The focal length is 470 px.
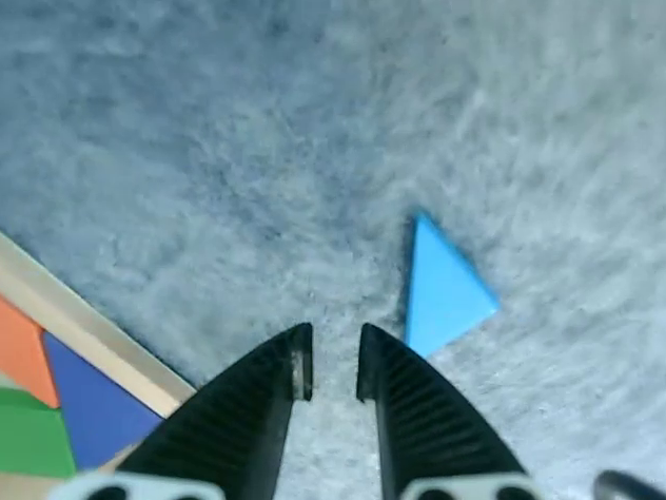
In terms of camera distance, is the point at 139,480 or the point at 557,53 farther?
the point at 557,53

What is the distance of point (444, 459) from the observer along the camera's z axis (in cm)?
8.1

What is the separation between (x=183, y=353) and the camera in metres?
0.156

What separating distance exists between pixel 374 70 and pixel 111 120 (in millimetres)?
67

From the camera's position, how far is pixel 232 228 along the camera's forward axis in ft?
0.439

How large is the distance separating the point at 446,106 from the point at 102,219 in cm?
9.8

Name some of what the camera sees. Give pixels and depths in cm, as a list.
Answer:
- tray [97,332]: 14.6 cm
- light blue triangle [439,289]: 12.8 cm

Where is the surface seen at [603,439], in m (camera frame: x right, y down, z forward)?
(0.093, 0.065, 0.161)

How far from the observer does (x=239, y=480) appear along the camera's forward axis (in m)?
0.079

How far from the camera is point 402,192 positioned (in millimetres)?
125

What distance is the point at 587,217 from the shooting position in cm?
12.5

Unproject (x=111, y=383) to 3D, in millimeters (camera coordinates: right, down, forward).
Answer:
(-70, 42, 153)

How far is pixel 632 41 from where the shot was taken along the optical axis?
0.346ft

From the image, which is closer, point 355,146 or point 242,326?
point 355,146

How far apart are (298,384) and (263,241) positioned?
0.138 ft

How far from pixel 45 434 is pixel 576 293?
0.178m

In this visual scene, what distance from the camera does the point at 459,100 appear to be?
114mm

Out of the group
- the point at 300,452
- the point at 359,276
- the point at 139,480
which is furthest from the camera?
the point at 300,452
